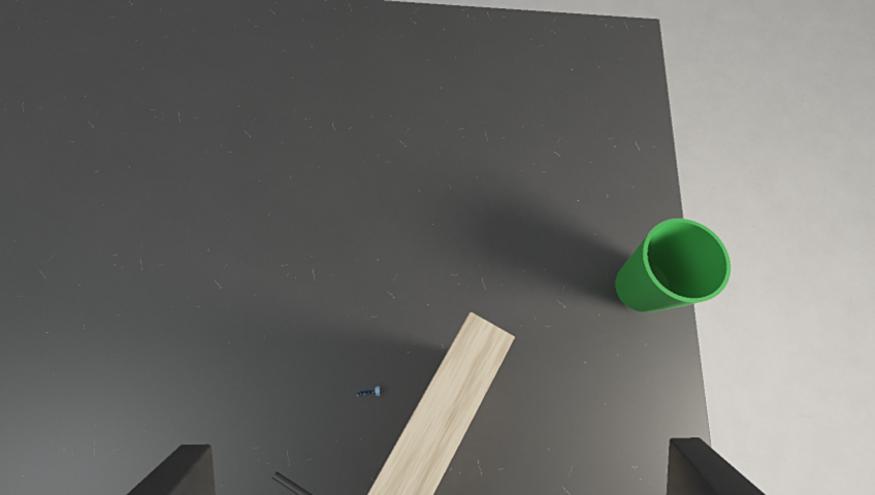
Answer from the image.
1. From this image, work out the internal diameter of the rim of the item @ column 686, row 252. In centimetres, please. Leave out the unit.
6.0
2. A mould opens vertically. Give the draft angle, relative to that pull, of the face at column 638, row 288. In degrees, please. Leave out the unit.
7
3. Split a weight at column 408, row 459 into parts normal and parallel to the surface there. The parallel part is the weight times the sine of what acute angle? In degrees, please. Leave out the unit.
0
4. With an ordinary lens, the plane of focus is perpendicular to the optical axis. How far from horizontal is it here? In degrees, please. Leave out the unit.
19
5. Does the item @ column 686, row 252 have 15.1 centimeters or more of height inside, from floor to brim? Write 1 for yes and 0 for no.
0
